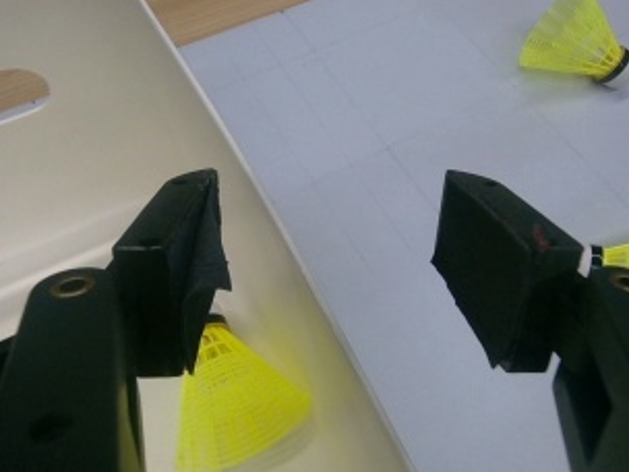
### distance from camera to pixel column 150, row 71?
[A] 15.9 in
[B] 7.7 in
[B]

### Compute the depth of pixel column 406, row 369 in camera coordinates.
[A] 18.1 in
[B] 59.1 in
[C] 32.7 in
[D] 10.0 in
[D]

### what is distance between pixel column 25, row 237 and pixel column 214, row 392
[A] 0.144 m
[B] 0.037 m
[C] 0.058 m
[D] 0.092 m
[A]

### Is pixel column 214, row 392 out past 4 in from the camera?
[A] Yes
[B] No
[A]

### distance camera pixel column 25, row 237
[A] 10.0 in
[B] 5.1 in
[A]

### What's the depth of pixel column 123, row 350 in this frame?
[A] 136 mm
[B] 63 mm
[B]

